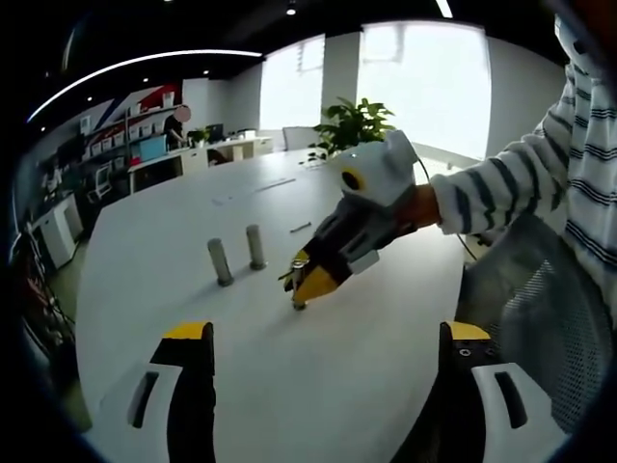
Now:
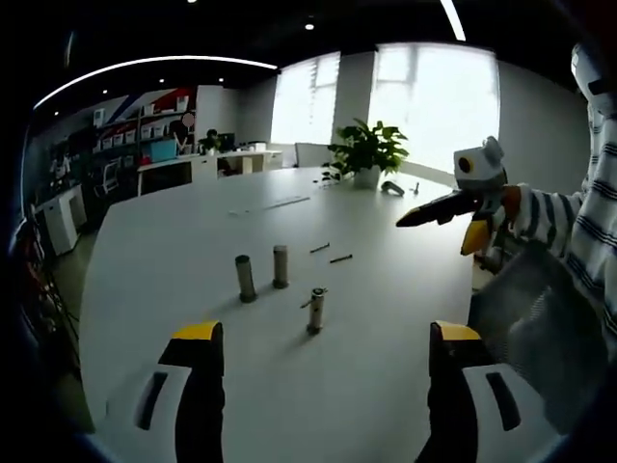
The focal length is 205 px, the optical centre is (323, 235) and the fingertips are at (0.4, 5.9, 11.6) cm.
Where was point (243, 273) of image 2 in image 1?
[217, 257]
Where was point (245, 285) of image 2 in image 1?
[220, 269]
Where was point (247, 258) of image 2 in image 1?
[218, 241]
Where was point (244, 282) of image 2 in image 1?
[219, 266]
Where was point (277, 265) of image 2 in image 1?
[251, 247]
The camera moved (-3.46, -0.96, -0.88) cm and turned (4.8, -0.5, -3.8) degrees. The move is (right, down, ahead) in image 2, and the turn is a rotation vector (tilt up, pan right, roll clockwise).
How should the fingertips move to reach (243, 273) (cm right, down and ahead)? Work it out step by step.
Same point in image 1: (217, 257)
Lens distortion: too large to triangulate
Estimated depth ≈ 24.1 cm
Right of the camera ≈ -10.0 cm
Down from the camera ≈ 4.8 cm
From the fingertips = (right, down, depth) - fingertips = (-10.0, 4.8, 24.1) - (0.4, 5.9, 11.6) = (-10.4, -1.1, 12.5) cm
Is that point where the fingertips would close? no
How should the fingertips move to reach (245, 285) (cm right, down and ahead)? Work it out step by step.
Same point in image 1: (220, 269)
Lens distortion: too large to triangulate
Estimated depth ≈ 25.0 cm
Right of the camera ≈ -10.2 cm
Down from the camera ≈ 6.6 cm
From the fingertips = (right, down, depth) - fingertips = (-10.2, 6.6, 25.0) - (0.4, 5.9, 11.6) = (-10.6, 0.7, 13.4) cm
Is that point where the fingertips would close? no
